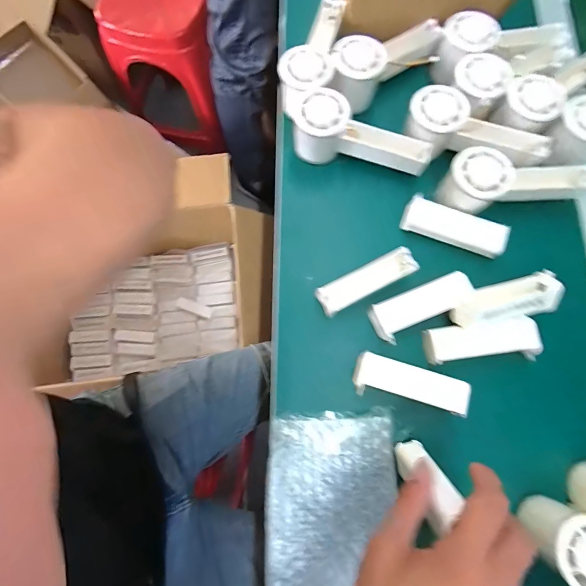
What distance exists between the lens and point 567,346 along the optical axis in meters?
0.359

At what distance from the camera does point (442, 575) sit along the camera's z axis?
0.196 m

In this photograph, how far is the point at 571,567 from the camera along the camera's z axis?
25.4 cm

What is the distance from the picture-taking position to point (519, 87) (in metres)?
0.359

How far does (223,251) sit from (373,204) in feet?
1.958

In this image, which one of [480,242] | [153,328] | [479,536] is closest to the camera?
[479,536]

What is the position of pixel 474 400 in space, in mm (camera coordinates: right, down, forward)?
(206, 123, 379)

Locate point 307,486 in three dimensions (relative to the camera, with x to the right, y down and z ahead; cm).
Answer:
(1.4, 18.3, 31.3)

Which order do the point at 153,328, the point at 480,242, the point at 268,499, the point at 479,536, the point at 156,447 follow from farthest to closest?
the point at 153,328 → the point at 156,447 → the point at 480,242 → the point at 268,499 → the point at 479,536

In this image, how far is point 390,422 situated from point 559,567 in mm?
156

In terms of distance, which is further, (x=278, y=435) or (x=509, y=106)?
(x=509, y=106)

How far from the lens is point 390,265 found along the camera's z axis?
336mm

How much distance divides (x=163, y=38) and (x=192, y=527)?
1.054 m

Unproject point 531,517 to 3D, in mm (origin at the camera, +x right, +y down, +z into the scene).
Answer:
(209, 197, 292)

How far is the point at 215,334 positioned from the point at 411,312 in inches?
25.57

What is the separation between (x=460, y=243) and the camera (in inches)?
14.25

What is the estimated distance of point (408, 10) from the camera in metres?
0.398

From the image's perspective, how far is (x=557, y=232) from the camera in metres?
0.380

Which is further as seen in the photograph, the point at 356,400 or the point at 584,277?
the point at 584,277

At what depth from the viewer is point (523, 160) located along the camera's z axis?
1.174 ft

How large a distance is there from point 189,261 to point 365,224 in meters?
0.633

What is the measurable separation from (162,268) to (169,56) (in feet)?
1.810

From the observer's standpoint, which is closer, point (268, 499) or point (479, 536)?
point (479, 536)
